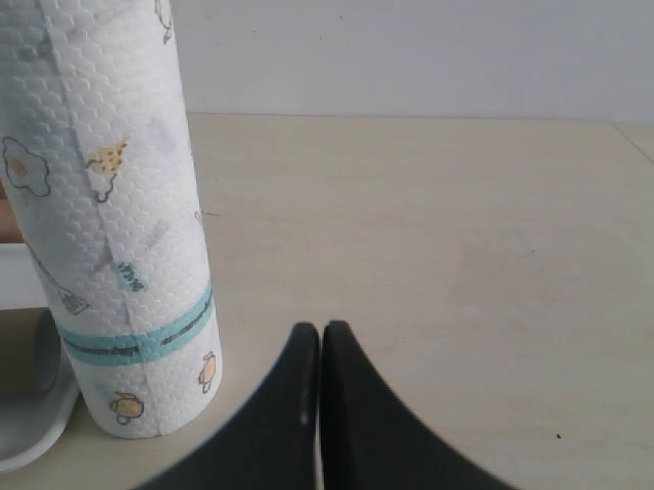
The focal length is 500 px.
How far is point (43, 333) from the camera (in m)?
0.30
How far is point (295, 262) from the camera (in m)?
0.42
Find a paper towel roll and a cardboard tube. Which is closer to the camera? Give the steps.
Paper towel roll: pixel (98, 174), depth ≈ 20.1 cm
Cardboard tube: pixel (31, 344), depth ≈ 29.0 cm
Depths: 20.1 < 29.0
Answer: paper towel roll
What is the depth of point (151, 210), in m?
0.22
